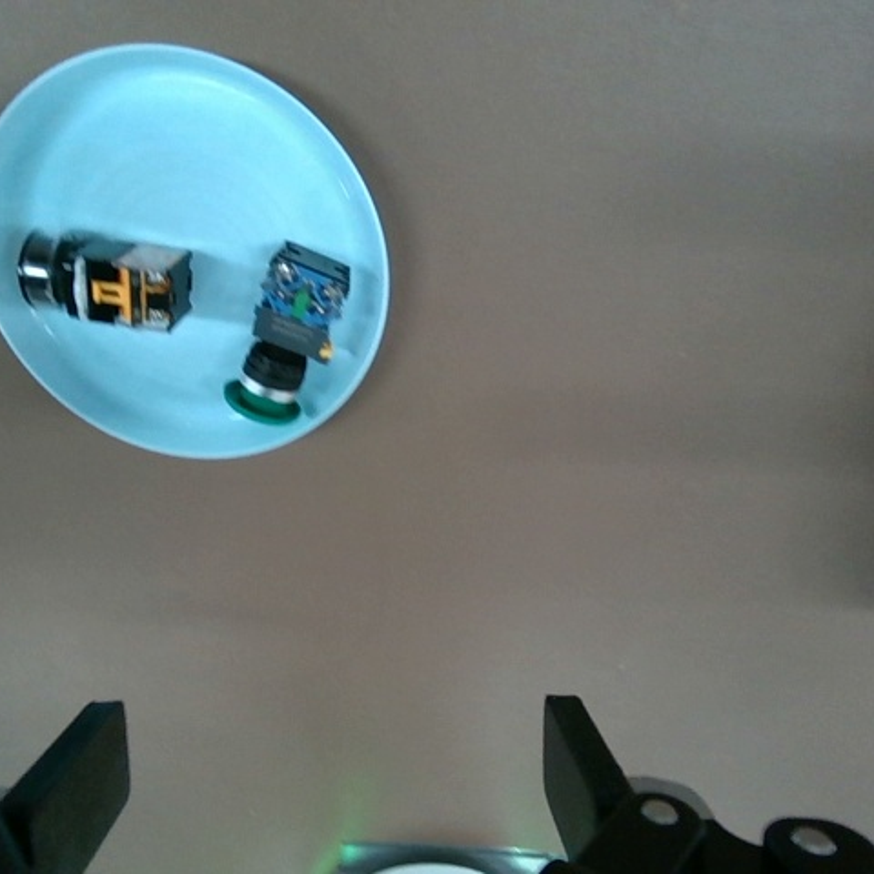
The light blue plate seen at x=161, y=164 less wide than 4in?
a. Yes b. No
b

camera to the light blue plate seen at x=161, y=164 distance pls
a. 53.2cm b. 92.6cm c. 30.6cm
c

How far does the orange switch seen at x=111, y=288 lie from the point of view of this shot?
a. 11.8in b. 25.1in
a

